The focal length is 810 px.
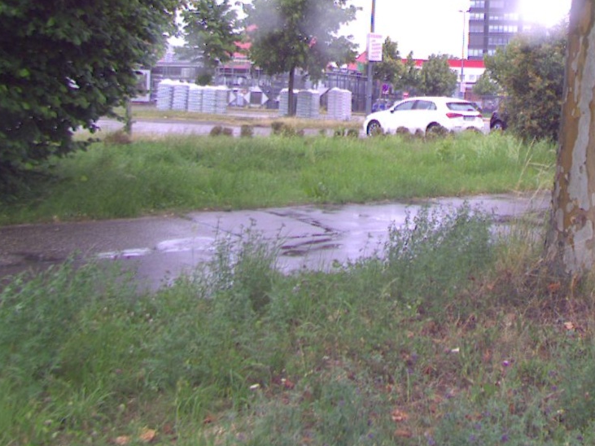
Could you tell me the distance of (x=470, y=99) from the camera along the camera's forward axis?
24.3 metres

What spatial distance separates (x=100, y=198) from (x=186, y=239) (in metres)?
2.02

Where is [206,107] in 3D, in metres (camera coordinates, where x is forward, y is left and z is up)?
(41.05, 4.50, 5.60)

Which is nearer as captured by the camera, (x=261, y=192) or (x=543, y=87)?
(x=261, y=192)

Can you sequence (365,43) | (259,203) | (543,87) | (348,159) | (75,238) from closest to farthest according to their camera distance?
(75,238)
(259,203)
(348,159)
(543,87)
(365,43)

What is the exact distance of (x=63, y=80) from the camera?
10689 millimetres

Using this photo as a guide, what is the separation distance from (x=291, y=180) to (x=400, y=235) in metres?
5.01

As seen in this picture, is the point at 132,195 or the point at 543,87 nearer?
the point at 132,195

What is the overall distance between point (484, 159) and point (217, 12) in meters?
45.6

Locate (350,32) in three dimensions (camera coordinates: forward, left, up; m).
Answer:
(37.26, -2.48, 8.56)

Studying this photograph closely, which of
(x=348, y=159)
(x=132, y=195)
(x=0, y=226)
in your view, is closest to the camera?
(x=0, y=226)

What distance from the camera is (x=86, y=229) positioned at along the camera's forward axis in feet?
28.7

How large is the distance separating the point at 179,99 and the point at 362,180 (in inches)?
1225

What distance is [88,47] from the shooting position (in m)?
9.10

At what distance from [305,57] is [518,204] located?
3285 cm

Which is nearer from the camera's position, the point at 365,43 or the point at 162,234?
the point at 162,234

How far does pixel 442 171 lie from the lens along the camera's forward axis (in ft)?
43.6

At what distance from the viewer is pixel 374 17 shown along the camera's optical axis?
118ft

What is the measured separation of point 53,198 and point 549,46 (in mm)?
11603

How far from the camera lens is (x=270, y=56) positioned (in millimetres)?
36672

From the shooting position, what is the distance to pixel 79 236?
8.35 meters

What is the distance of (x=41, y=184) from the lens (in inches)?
416

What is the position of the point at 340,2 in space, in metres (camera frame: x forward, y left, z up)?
(36.61, -2.00, 9.82)
